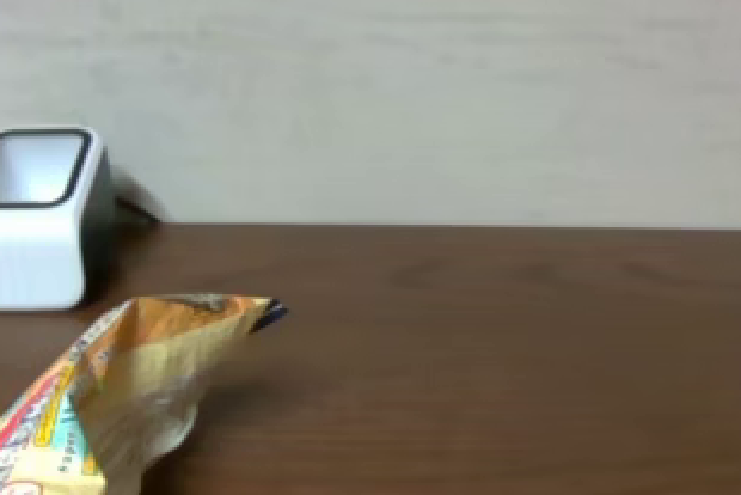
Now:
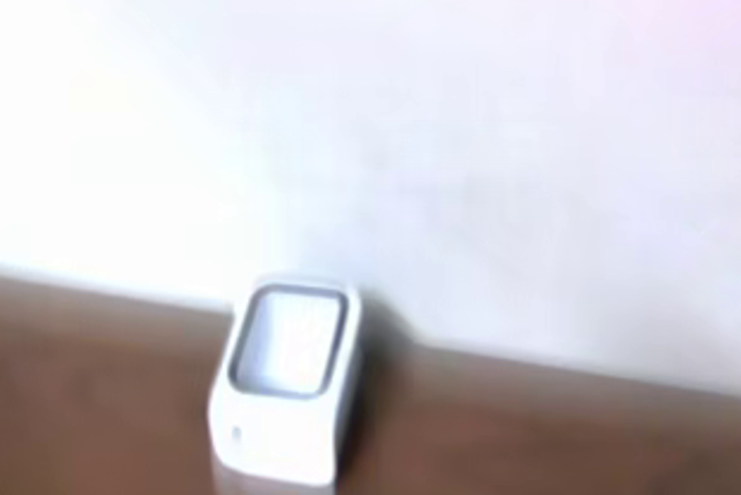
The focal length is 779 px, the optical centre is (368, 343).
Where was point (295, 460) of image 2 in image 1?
[39, 276]
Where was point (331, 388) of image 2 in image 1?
[74, 197]
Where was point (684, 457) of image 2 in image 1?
[419, 264]
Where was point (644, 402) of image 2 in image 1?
[379, 239]
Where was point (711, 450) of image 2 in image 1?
[441, 258]
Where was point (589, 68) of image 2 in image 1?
out of view
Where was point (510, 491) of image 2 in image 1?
hidden
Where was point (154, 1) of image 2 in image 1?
out of view
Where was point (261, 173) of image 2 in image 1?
out of view
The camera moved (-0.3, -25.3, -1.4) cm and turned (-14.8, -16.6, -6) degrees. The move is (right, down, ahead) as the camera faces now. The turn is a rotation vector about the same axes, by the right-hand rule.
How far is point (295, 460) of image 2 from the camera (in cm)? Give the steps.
Match in image 1: (39, 276)
Lens distortion: small
Without the rotation = (39, 276) rotated by (14.8, 16.6, 6) degrees = (290, 53)
Disparity in y = 53 - 460 = -407 px
Pixels from centre = 53 - 343 = -290 px
Depth = (focal length * move down - pixels from centre * move ahead) / disparity = (779 * (-25.3) - (-290) * (-1.4)) / (-407) = (-19708.7 - 406) / (-407) = -20114.7 / (-407) = 49.4 cm
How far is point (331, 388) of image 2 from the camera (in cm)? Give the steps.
Match in image 1: (74, 197)
Lens distortion: small
Without the rotation = (74, 197) rotated by (14.8, 16.6, 6) degrees = (326, -31)
Disparity in y = -31 - 388 = -419 px
Pixels from centre = -31 - 343 = -374 px
Depth = (focal length * move down - pixels from centre * move ahead) / disparity = (779 * (-25.3) - (-374) * (-1.4)) / (-419) = (-19708.7 - 523.6) / (-419) = -20232.3 / (-419) = 48.3 cm
